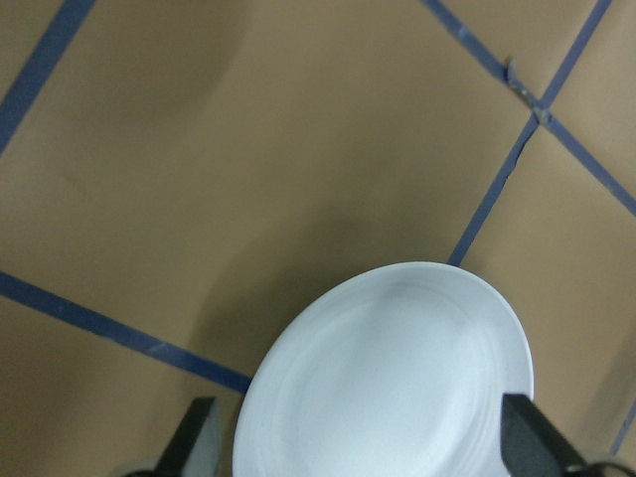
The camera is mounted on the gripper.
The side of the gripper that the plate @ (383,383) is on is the right.
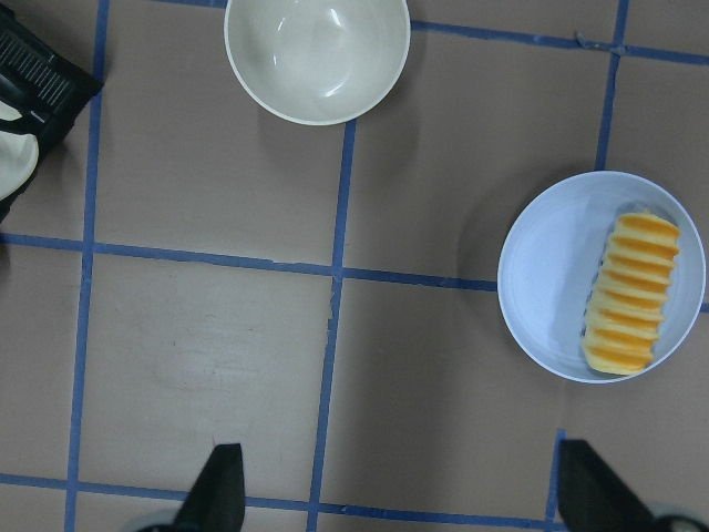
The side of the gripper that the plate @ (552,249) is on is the right.
